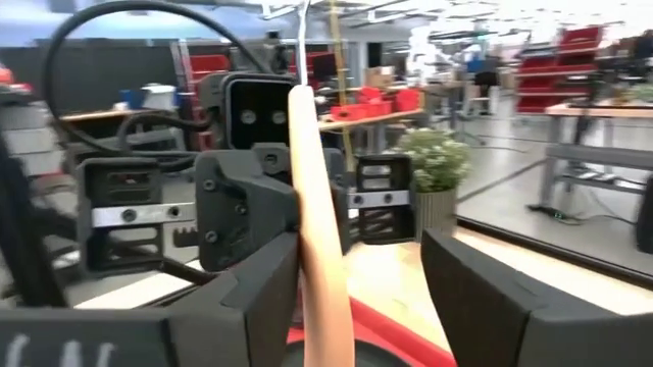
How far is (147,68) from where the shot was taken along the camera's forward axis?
3.519 meters

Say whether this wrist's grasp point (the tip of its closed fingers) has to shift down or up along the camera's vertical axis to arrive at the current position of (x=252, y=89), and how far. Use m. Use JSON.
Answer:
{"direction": "up", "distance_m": 0.075}

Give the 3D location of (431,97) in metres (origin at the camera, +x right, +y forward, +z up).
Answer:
(1.110, 3.546, 0.941)

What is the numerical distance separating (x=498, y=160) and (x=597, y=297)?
370.6 centimetres

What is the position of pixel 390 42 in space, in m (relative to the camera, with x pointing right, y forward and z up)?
(0.905, 4.791, 2.079)

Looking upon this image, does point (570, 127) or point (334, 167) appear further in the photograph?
point (570, 127)

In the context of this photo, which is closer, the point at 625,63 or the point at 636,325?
the point at 636,325

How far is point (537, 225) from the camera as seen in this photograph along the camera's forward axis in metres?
2.362

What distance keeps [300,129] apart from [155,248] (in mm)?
110

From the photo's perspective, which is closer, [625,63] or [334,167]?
[334,167]

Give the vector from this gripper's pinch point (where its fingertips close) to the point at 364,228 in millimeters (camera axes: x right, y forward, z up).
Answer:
(12, 97, -9)

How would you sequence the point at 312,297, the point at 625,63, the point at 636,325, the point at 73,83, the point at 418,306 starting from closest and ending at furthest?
the point at 636,325 < the point at 312,297 < the point at 418,306 < the point at 625,63 < the point at 73,83

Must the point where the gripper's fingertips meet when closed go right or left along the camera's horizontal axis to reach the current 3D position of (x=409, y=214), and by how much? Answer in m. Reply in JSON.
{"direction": "right", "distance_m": 0.041}

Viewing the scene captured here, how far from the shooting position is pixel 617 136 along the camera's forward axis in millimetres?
2695

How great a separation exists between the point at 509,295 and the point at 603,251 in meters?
2.599

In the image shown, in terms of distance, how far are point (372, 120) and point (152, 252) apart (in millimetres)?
2830

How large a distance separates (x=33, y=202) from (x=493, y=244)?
733 millimetres

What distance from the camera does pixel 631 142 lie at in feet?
8.684

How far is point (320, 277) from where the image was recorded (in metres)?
0.097

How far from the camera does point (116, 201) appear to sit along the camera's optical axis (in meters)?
0.166

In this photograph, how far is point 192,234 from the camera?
0.159 metres

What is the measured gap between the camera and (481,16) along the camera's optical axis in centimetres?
474.4

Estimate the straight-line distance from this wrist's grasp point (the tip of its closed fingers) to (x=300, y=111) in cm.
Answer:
5.6

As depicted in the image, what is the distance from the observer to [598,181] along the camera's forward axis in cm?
249.4

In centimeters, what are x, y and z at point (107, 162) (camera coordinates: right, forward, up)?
(-11.4, 16.8, 1.1)

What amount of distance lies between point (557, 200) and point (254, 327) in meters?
3.301

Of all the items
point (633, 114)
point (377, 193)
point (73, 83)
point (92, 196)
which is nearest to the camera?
point (92, 196)
